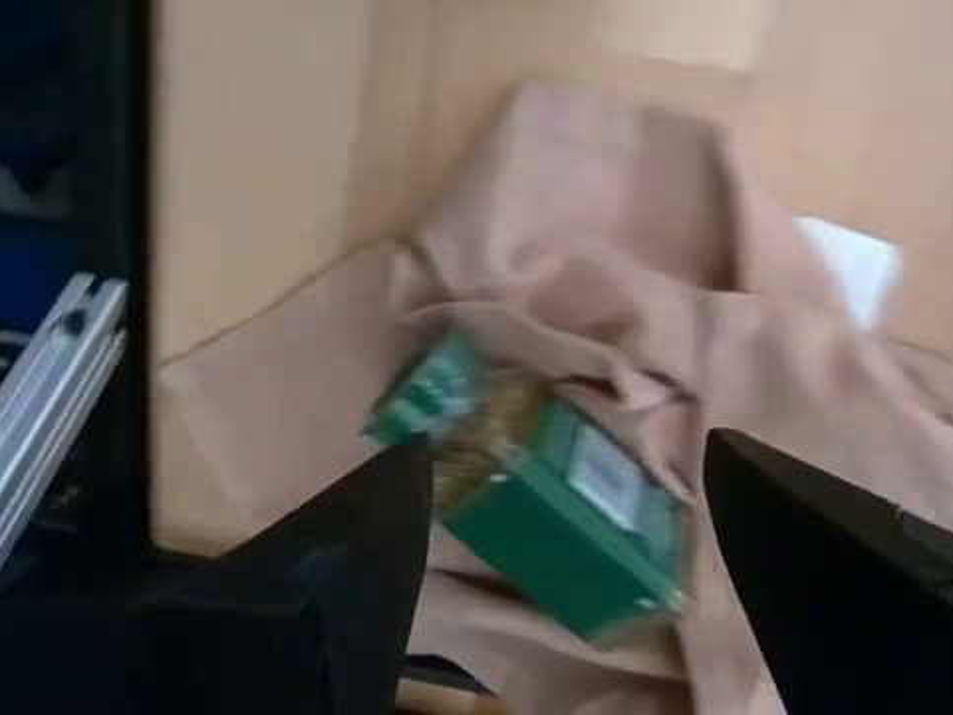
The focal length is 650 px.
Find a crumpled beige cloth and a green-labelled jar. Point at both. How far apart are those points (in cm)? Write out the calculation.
Crumpled beige cloth: pixel (745, 358), depth ≈ 18.4 cm
Green-labelled jar: pixel (537, 487), depth ≈ 18.0 cm
Gap across the image ≈ 7.0 cm
Depth gap = 18.4 − 18.0 = 0.4 cm
Distance = √(gap across the image² + depth gap²) = √(7.0² + 0.4²) = 7.0 cm
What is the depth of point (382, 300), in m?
0.21
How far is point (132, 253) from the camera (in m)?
0.22
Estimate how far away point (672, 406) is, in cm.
19.3
